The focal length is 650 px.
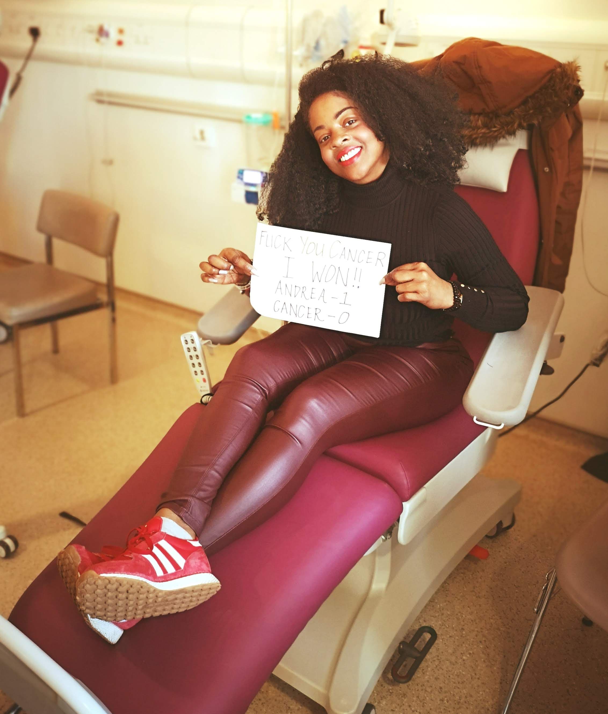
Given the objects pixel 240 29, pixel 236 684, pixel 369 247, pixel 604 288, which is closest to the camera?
pixel 236 684

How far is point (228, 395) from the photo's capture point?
131 centimetres

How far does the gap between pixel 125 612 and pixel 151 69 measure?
2358mm

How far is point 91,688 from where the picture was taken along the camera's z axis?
1.02m

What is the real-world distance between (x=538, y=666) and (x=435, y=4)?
1.90 meters

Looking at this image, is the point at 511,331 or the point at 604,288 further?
the point at 604,288

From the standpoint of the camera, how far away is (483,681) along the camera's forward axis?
140cm

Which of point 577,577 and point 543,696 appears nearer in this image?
point 577,577

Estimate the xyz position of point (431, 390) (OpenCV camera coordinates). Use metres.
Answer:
(0.28, 0.07, 1.41)

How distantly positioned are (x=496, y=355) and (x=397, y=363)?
0.70 ft

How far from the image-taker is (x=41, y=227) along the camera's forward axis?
8.46 ft

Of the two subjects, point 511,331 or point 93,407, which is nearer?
point 511,331

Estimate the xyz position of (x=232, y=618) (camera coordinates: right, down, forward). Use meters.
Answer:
(-0.12, 0.43, 1.07)

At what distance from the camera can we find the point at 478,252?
4.51 ft

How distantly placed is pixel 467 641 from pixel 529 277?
89cm

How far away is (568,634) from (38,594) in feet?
3.85

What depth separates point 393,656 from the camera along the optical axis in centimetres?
146

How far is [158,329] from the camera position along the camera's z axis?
3.04 meters

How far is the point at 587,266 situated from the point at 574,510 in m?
0.75

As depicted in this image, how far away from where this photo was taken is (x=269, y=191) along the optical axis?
1617 millimetres

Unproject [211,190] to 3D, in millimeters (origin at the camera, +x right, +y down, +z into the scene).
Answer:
(-396, -715, 2801)

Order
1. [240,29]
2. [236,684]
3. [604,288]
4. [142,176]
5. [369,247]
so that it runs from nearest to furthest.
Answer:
1. [236,684]
2. [369,247]
3. [604,288]
4. [240,29]
5. [142,176]

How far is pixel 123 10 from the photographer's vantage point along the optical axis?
106 inches
